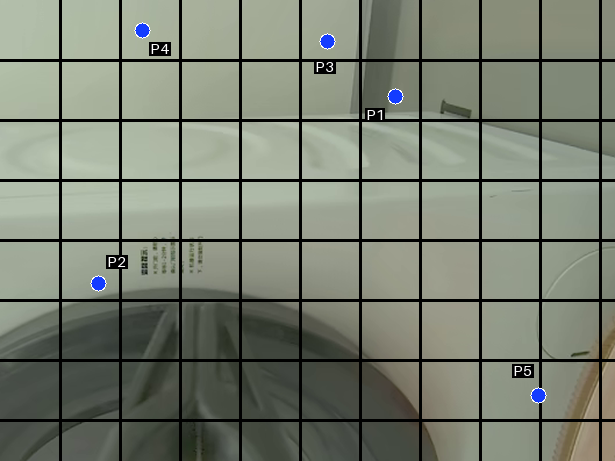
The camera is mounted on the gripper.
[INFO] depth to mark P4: 90 cm
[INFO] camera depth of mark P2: 40 cm
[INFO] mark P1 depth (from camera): 108 cm
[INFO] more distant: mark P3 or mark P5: Mark P3
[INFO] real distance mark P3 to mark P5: 67 cm
